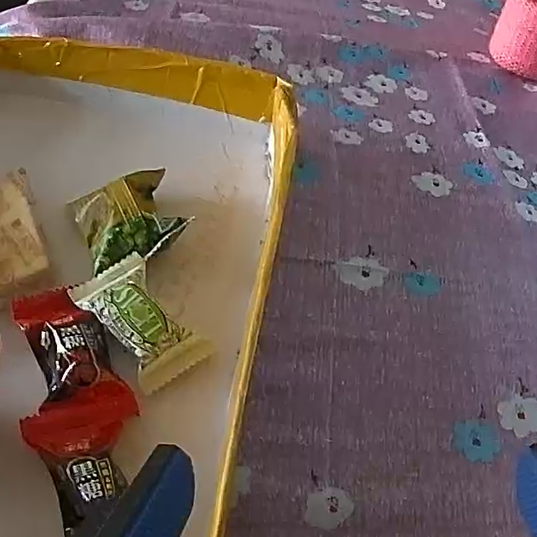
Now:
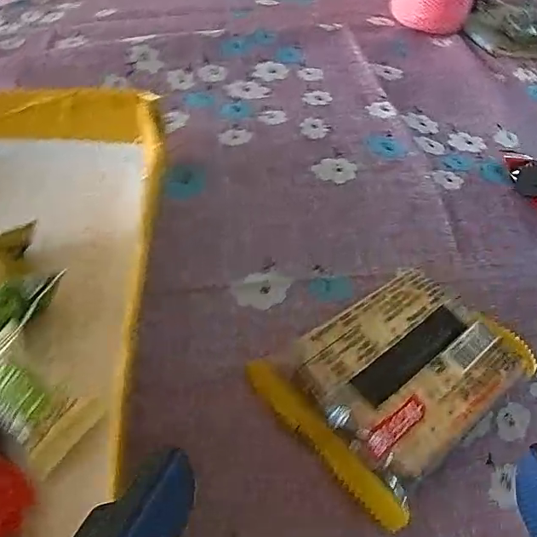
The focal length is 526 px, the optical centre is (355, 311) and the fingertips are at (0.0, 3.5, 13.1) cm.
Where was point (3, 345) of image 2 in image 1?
[127, 271]
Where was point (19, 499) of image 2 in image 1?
[122, 411]
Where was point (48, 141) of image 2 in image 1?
[176, 102]
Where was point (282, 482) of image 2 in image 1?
[363, 437]
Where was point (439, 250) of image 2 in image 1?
[515, 271]
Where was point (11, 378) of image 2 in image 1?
[133, 301]
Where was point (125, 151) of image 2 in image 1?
[251, 127]
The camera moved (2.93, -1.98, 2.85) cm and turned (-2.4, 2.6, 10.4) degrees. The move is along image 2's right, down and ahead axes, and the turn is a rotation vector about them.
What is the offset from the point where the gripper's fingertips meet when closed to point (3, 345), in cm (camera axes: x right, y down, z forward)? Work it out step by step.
Match in image 1: (127, 271)
Lens distortion: too large to triangulate
Estimated depth ≈ 16.7 cm
Right of the camera ≈ -13.3 cm
Down from the camera ≈ 1.3 cm
Offset = (right, down, depth) - fingertips = (-13.3, 1.3, 16.7) - (0.0, 3.5, 13.1) = (-13.3, -2.2, 3.6) cm
Is that point where the fingertips would close? no
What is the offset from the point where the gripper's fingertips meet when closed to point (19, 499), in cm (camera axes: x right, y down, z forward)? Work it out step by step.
Match in image 1: (122, 411)
Lens distortion: too large to triangulate
Estimated depth ≈ 14.1 cm
Right of the camera ≈ -11.2 cm
Down from the camera ≈ 6.3 cm
Offset = (right, down, depth) - fingertips = (-11.2, 6.3, 14.1) - (0.0, 3.5, 13.1) = (-11.2, 2.8, 1.0) cm
Is that point where the fingertips would close? no
